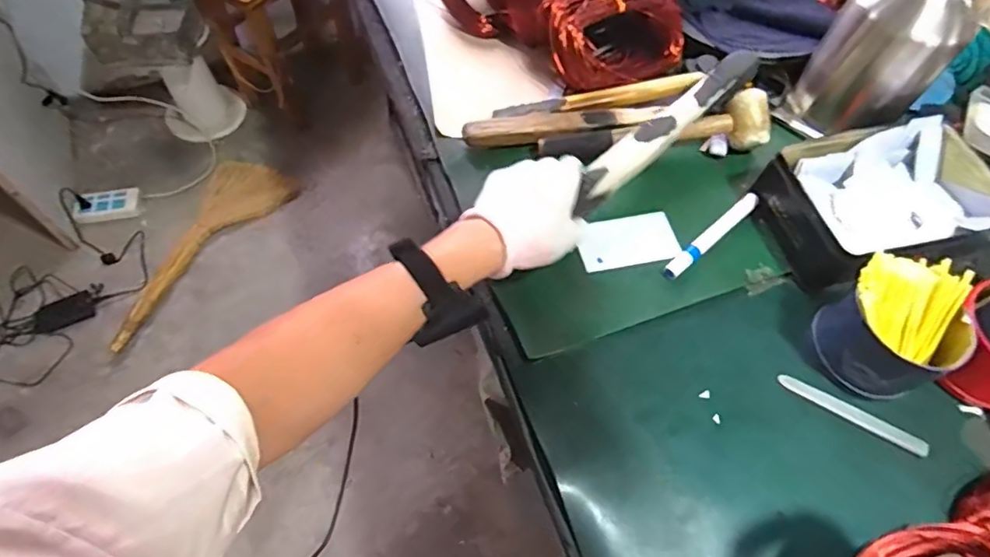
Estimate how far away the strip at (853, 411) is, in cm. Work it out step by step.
Opposite edges: (776, 376), (929, 452)
Real span ≈ 15.2 cm
Span in pixels = √((929 − 776)² + (452 − 376)²) = 171 px
Focal length ≈ 570 px
Depth = focal length × real span / span in pixels = 570 × 15.2 / 171 = 50.7 cm
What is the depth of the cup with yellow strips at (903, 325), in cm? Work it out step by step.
Opposite edges: (810, 325), (975, 326)
Real span ≈ 14.5 cm
Span in pixels = √((975 − 810)² + (326 − 325)²) = 165 px
Depth = focal length × real span / span in pixels = 570 × 14.5 / 165 = 50.1 cm
